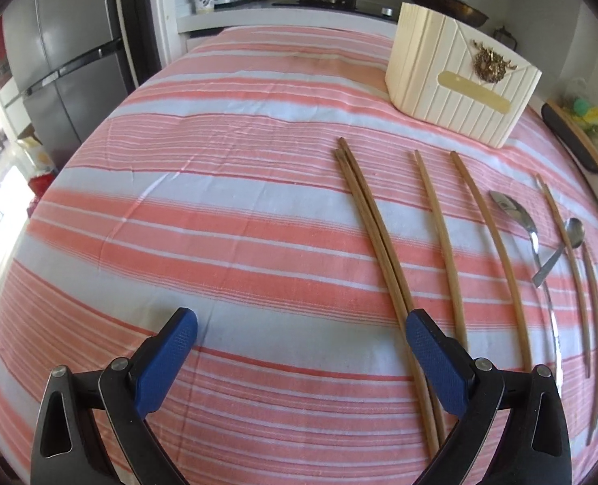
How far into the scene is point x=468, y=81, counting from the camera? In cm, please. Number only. 16.6
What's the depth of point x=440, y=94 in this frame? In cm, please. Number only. 19.0
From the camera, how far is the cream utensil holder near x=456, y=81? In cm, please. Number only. 17.1
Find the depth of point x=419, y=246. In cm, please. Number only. 13.9
